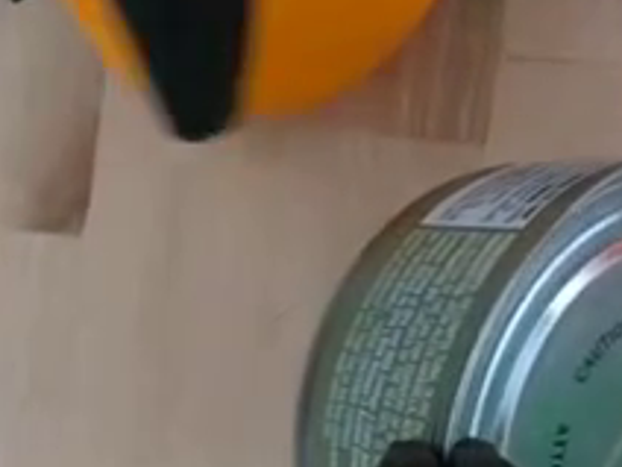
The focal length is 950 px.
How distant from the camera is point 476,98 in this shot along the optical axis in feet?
0.714

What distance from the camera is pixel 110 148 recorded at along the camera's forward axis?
0.233m

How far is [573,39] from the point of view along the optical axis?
0.215 metres

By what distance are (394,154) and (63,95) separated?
0.083 meters

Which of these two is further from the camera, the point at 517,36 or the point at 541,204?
the point at 517,36

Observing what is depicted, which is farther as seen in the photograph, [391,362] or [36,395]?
[36,395]

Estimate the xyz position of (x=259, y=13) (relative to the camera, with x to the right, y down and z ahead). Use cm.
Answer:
(-0.8, -3.7, 16.5)

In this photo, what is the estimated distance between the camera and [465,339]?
10.5 cm

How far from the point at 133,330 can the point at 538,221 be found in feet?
0.454

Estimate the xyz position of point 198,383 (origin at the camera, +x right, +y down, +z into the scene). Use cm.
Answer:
(-2.6, 3.5, 22.2)

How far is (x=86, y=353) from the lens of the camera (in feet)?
0.749

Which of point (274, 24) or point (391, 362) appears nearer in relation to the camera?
point (391, 362)

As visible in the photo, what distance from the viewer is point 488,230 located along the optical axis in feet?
0.371

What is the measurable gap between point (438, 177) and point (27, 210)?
100mm

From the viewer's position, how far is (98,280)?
0.754ft

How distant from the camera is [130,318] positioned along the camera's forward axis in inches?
8.94

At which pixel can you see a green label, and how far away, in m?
[602, 386], 0.112 m

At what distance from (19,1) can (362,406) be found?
171mm
